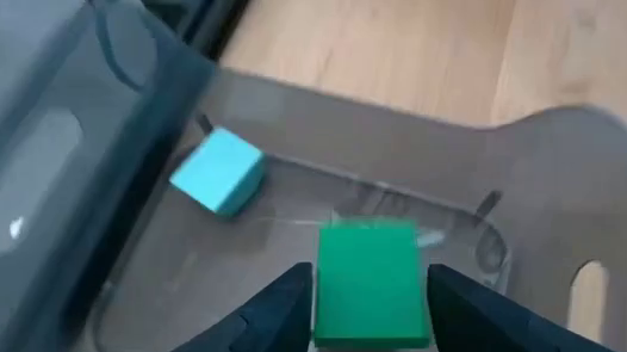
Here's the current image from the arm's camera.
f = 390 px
- Which way should I slide the picture under the crop box to centre the blue block located at x=218, y=177, left or right?
A. left
B. right
- B
- Swinging the camera to the right, is the blue block located at x=218, y=177 lost from view later or earlier than the middle of the current shot?
A. earlier
B. later
- A
- Assuming the green block located at x=370, y=298 and the blue block located at x=218, y=177 were identical in real size, which would cover more pixels, the blue block located at x=218, y=177 or the green block located at x=370, y=298?
A. the blue block
B. the green block
- B
